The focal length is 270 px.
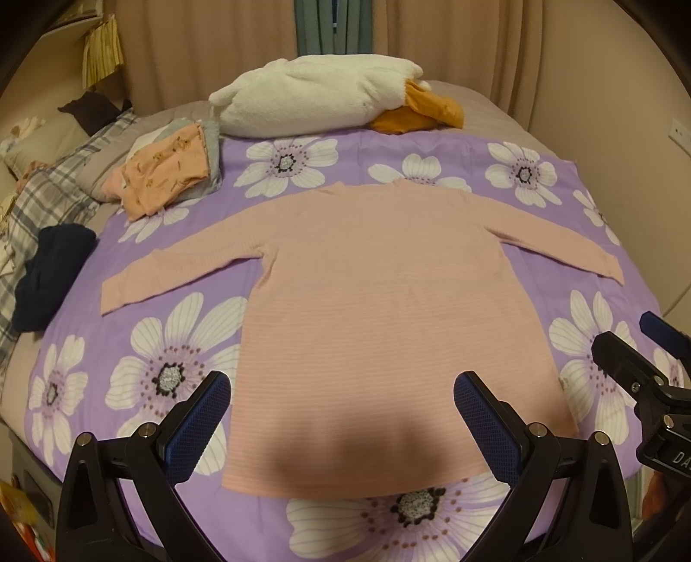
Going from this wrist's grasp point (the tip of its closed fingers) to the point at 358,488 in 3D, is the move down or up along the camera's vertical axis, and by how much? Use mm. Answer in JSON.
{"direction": "down", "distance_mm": 139}

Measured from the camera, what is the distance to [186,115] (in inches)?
33.02

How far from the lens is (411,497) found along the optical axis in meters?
0.19

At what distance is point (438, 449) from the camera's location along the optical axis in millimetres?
215

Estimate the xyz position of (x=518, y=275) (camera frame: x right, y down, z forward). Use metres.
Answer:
(0.264, -0.032, 0.344)

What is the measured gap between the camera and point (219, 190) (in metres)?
0.54

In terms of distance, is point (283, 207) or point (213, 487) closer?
point (213, 487)

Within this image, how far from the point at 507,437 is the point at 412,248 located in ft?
1.11

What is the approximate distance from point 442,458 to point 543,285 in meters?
0.30

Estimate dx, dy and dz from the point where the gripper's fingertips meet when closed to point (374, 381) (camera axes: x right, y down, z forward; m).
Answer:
(0.031, 0.052, 0.132)

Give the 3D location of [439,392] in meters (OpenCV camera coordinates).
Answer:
(0.099, 0.099, 0.252)

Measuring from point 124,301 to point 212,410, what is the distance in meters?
0.41

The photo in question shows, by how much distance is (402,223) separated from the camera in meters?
0.42

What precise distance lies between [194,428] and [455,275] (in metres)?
0.34

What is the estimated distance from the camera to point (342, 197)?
1.541 feet

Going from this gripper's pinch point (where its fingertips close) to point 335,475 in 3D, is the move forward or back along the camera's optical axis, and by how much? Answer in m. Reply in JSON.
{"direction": "forward", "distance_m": 0.075}

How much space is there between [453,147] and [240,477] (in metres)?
0.70

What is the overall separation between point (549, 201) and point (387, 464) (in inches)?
25.71

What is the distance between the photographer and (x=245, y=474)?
0.20 m

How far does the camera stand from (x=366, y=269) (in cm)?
35.3

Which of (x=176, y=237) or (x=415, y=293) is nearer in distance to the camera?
(x=415, y=293)

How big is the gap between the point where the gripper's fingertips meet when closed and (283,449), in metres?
0.15

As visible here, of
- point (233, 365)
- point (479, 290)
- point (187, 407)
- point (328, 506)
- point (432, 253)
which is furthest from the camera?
point (432, 253)

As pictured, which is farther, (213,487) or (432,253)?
(432,253)

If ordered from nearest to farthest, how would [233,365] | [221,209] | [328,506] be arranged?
[328,506] < [233,365] < [221,209]

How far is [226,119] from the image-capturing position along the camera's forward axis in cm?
50.7

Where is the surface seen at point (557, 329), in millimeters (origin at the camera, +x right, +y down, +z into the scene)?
(297, 45, 283)
